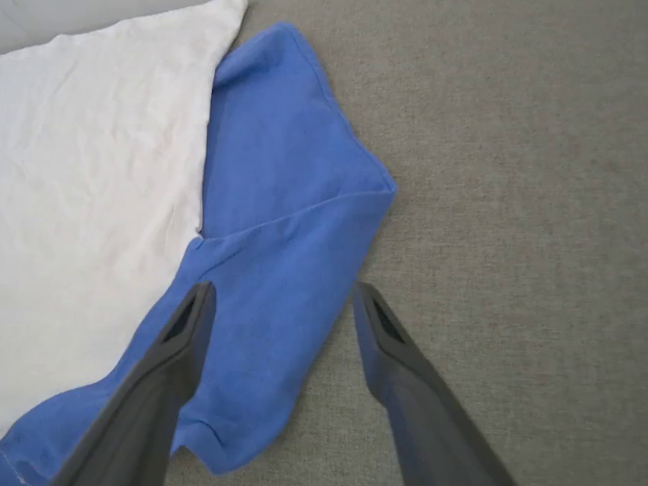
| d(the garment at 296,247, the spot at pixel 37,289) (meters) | 0.180 |
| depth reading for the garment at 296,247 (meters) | 0.195 |
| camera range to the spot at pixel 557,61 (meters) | 0.258 |
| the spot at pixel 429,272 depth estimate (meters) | 0.200 |
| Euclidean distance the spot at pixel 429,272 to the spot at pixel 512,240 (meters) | 0.047 |
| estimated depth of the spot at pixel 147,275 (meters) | 0.215 |
